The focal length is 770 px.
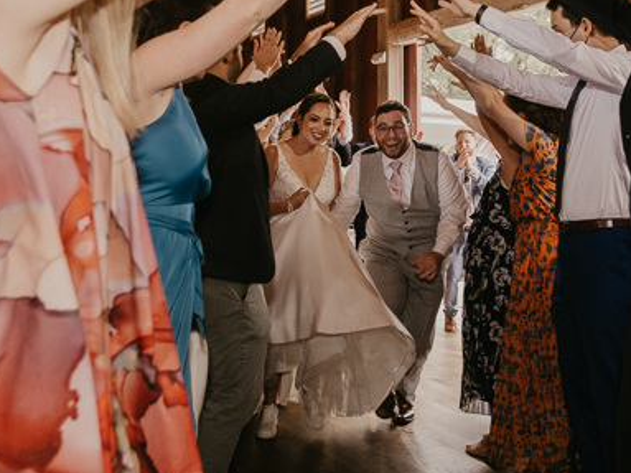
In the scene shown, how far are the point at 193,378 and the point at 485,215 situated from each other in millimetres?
2320

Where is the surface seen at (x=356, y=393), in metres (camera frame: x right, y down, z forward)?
(0.17, 0.64, 3.24)

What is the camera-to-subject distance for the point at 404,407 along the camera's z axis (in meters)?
3.82

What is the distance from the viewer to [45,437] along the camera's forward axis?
2.87ft

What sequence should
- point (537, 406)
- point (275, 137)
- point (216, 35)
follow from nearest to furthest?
1. point (216, 35)
2. point (537, 406)
3. point (275, 137)

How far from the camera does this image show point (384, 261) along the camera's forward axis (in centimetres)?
403

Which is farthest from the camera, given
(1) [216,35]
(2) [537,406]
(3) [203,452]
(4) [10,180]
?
(2) [537,406]

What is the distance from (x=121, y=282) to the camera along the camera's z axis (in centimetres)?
100

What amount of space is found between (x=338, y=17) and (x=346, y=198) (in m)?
6.40

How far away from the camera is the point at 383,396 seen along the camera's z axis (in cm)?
317

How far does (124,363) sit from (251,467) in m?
2.42

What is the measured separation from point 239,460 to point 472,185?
458cm

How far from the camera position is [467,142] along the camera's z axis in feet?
25.0

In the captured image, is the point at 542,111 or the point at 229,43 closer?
the point at 229,43

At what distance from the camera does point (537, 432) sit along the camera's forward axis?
3090 mm

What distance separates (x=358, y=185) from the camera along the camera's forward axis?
13.7 feet

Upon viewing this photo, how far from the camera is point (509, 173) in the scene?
136 inches

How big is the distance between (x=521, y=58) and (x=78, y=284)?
15.2m

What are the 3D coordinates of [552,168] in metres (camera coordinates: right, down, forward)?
(0.98, -0.28, 3.09)

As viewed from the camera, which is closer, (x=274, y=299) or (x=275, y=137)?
(x=274, y=299)

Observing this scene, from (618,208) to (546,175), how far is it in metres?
0.72

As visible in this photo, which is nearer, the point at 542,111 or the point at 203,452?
the point at 203,452

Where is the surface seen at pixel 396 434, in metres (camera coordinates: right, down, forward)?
(0.38, 0.91, 3.66)
